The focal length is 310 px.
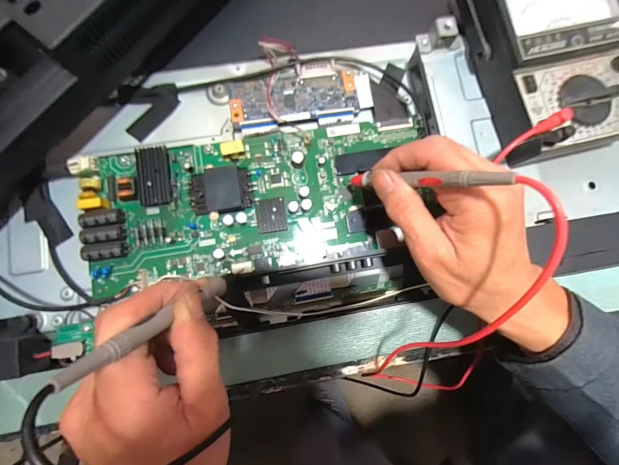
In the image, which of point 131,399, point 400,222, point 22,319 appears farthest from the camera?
point 22,319

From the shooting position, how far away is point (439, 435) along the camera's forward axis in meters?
0.58

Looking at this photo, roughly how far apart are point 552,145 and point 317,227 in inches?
8.18

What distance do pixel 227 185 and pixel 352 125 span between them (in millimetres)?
127

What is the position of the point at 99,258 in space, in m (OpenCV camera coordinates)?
(-0.171, 0.021, 0.250)

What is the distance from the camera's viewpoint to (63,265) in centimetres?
26.5

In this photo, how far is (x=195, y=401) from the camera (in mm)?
160

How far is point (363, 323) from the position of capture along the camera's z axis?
309 millimetres

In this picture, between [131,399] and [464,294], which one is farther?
[464,294]

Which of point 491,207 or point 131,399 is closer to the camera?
point 131,399

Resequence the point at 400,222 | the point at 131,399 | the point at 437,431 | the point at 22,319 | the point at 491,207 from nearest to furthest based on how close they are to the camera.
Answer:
the point at 131,399, the point at 491,207, the point at 400,222, the point at 22,319, the point at 437,431

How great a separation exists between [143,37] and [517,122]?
328 millimetres

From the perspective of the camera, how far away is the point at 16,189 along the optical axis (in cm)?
26.2

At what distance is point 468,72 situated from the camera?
30.5cm

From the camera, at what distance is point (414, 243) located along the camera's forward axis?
0.20 metres

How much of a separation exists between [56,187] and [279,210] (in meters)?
0.20

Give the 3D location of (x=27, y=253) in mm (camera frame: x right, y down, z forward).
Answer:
(-243, 18, 266)

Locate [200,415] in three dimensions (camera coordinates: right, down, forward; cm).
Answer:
(-5.6, 9.3, 15.9)

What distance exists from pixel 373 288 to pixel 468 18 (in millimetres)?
274

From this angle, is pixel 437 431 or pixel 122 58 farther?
pixel 437 431

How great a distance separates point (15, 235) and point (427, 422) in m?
0.67

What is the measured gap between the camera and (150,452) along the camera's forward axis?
137 mm

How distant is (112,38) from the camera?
22.9 cm
